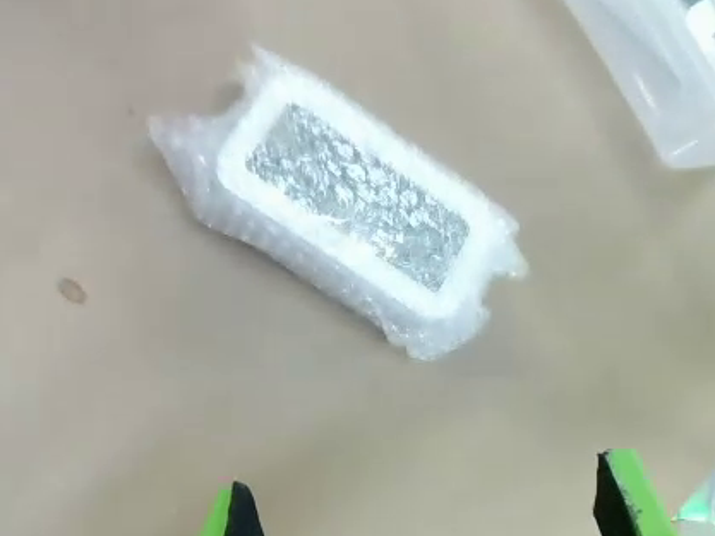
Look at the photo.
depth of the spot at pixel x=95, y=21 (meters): 0.31
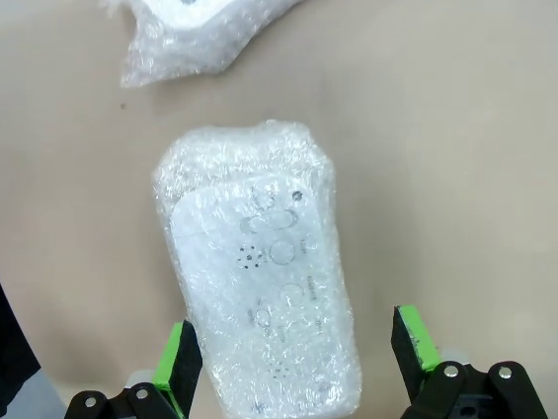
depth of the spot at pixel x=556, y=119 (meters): 0.18
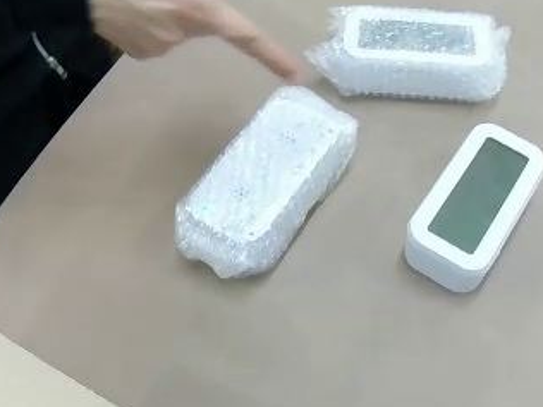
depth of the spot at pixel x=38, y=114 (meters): 0.71
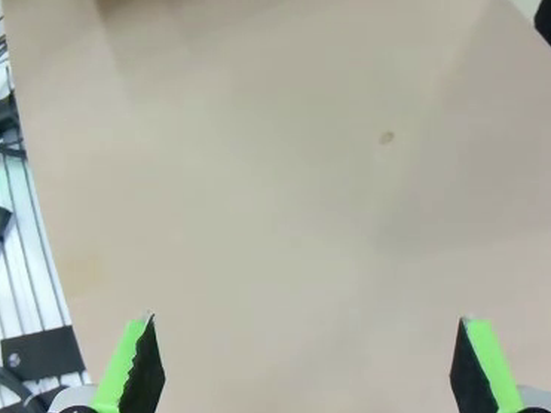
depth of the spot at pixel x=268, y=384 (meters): 0.45
